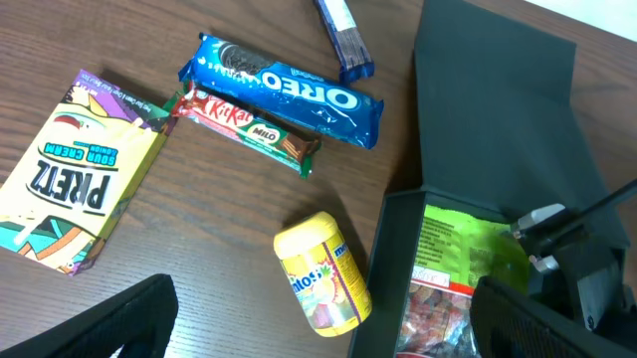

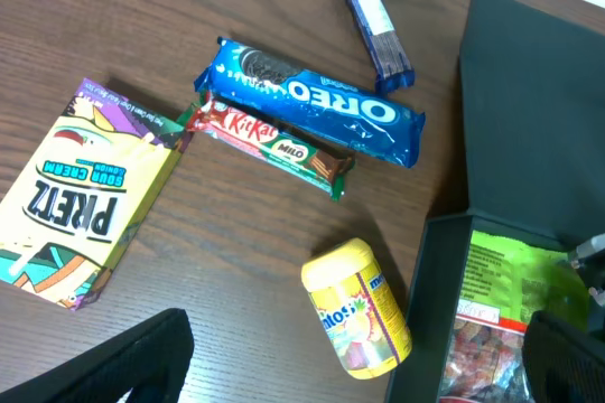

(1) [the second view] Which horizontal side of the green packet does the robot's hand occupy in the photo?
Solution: left
